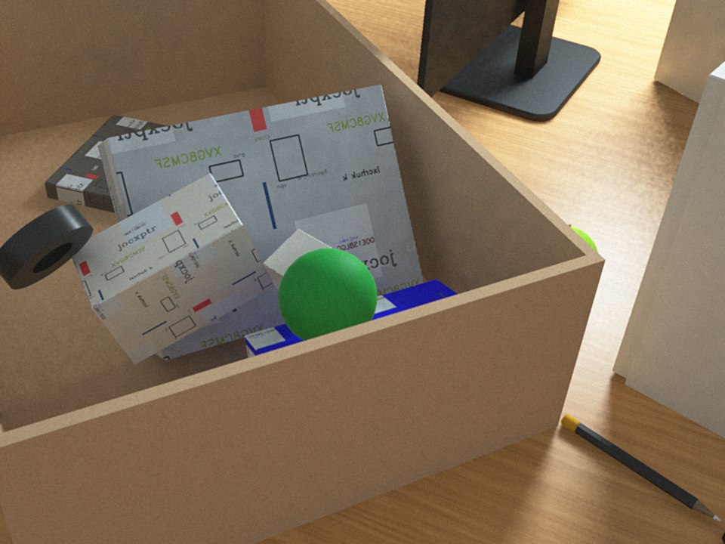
Q1. Depth reading at the monitor near column 498, row 66 in mm?
A1. The monitor near column 498, row 66 sits about 1175mm away.

Q2. Would the box near column 171, row 269 be more than 1200mm from the camera in this shot? (yes/no)
A2. No.

Q3. Which object lies further away from the lens, the spot at column 220, row 537 or the spot at column 327, row 194?
A3. The spot at column 327, row 194 is further away.

